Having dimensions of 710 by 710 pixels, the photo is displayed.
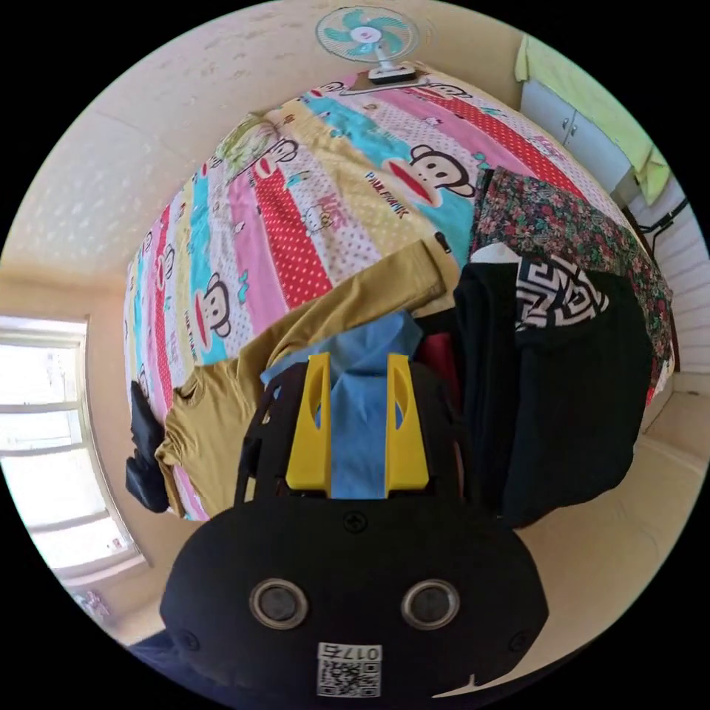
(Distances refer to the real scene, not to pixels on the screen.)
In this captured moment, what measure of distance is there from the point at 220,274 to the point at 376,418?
611 mm

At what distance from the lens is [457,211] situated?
329 mm

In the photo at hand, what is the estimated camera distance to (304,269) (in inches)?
16.85

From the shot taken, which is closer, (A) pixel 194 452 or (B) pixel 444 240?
(B) pixel 444 240

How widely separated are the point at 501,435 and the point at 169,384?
0.97 metres

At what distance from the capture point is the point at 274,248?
0.46 m

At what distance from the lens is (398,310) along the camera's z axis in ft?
1.03

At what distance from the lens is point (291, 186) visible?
448 millimetres

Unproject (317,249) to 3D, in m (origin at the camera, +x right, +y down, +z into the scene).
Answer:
(-0.083, -0.248, 0.412)

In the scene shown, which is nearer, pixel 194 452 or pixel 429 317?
pixel 429 317

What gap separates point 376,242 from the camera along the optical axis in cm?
38.2

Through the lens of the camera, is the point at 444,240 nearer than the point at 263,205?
Yes

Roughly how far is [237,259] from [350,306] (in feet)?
1.38

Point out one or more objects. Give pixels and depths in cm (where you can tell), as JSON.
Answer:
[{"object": "floral cloth", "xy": [562, 215]}, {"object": "shirt", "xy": [221, 414], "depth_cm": 48.7}, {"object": "cartoon-print bedspread", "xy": [295, 221], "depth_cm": 43.6}, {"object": "black garment", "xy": [562, 393]}, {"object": "fan", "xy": [367, 34]}, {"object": "blue garment", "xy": [362, 421], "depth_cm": 29.8}]

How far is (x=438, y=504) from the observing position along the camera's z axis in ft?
0.16

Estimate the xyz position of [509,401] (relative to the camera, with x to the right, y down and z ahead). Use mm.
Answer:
(156, 39, 175)

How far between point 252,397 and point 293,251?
348 millimetres

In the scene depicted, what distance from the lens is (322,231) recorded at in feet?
1.34
